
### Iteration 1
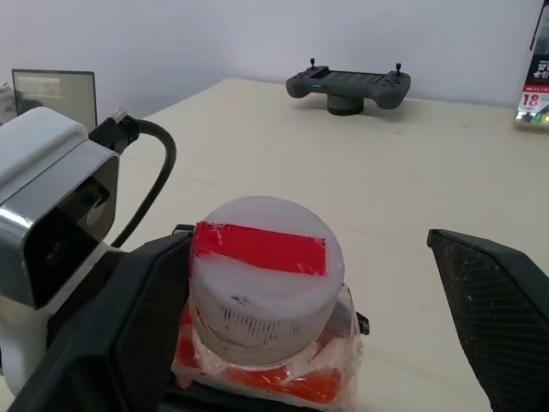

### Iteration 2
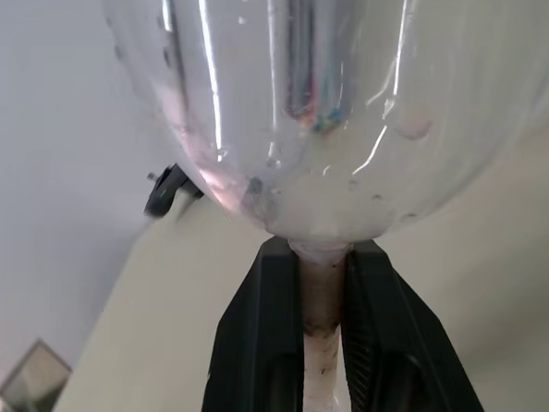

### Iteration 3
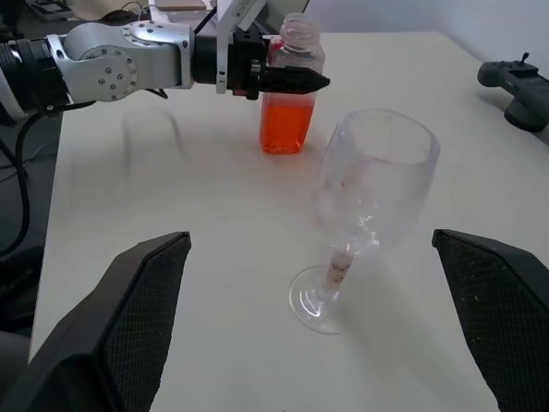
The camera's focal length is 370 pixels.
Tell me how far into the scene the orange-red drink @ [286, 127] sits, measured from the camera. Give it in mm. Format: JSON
{"estimate_mm": 431}
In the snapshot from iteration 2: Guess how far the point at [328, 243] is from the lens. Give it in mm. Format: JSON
{"estimate_mm": 72}
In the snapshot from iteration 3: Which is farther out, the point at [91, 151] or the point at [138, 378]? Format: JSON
{"estimate": "point at [91, 151]"}
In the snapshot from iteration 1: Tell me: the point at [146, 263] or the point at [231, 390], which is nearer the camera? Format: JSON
{"estimate": "point at [146, 263]"}
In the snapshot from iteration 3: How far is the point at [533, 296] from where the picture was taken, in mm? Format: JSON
{"estimate_mm": 65}
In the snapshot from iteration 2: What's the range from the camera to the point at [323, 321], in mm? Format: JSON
{"estimate_mm": 80}
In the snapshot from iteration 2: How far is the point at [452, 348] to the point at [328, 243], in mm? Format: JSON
{"estimate_mm": 29}
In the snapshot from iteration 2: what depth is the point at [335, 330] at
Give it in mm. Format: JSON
{"estimate_mm": 82}
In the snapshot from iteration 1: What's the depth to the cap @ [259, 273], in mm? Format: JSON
{"estimate_mm": 86}
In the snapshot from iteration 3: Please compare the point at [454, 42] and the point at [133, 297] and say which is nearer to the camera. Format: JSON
{"estimate": "point at [133, 297]"}
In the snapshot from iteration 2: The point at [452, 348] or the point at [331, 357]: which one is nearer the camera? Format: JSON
{"estimate": "point at [452, 348]"}
